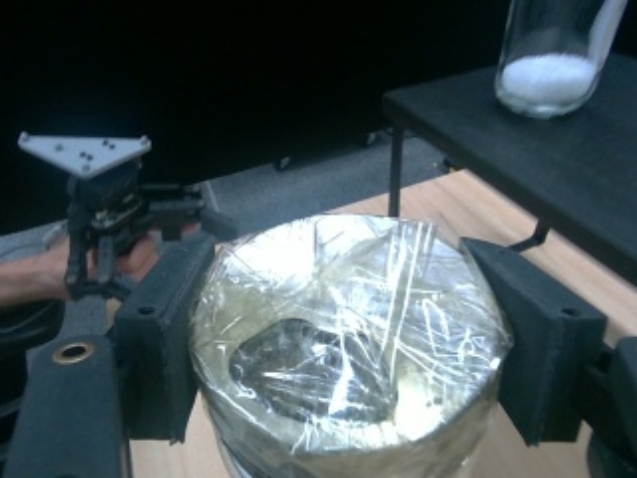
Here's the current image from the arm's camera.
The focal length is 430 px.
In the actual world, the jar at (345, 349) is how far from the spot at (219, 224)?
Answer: 34.6 cm
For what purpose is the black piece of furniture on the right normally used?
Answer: It is normally used as a raised surface on which to place objects.
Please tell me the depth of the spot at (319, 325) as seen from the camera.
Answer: 8.1 cm
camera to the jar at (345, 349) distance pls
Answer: 7.8 cm
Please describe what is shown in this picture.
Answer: A dark gripper holds a round object covered in shiny, crinkled transparent film, with a person's hand on another dark device at the left and a glass vessel on a black table at the right.
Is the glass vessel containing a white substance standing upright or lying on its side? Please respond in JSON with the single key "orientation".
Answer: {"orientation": "upright"}
